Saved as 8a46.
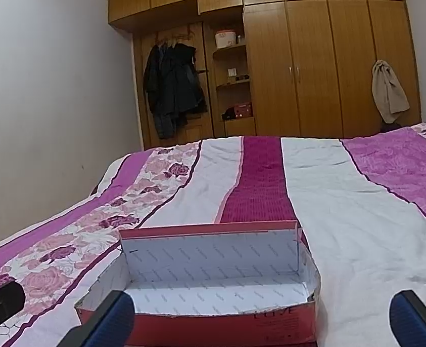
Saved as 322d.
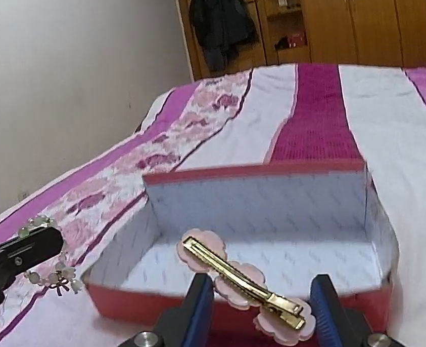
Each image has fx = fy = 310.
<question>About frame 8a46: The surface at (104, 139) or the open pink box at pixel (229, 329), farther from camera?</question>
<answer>The surface at (104, 139) lies farther out.</answer>
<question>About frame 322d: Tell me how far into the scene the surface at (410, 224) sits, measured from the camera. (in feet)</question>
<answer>1.0 feet.</answer>
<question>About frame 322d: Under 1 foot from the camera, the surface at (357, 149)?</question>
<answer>no</answer>
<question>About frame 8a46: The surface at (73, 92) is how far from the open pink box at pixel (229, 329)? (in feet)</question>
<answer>roughly 8.7 feet</answer>
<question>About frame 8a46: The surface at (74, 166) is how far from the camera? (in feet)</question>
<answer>It's 7.9 feet away.</answer>
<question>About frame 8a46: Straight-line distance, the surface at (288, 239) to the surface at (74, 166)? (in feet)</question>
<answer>roughly 7.8 feet</answer>
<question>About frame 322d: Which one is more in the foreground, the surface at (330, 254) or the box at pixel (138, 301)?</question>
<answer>It looks like the box at pixel (138, 301) is nearer.</answer>
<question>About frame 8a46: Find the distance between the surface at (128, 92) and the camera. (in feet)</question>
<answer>It's 11.1 feet away.</answer>
